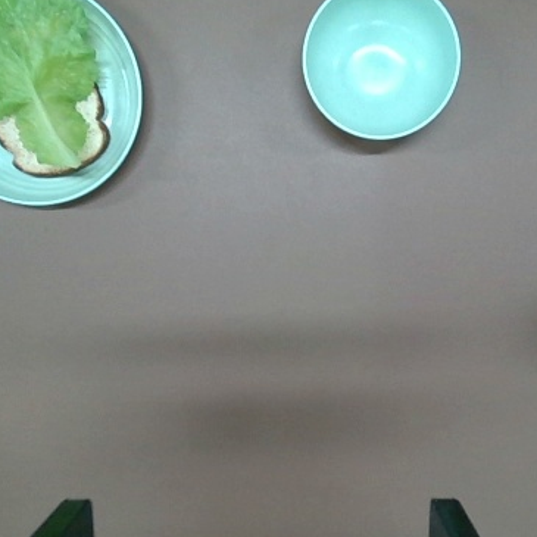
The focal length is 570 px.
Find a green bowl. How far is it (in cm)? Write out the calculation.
Pixel: (380, 43)
Endpoints: (303, 57), (459, 57)
Size in the image = 459 - 303 = 156 px
Real size ≈ 13.4 cm
Depth = focal length × real size / size in the image = 570 × 13.4 / 156 = 49.0 cm
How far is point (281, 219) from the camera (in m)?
0.552
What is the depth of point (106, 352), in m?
0.568
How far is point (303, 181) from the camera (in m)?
0.547
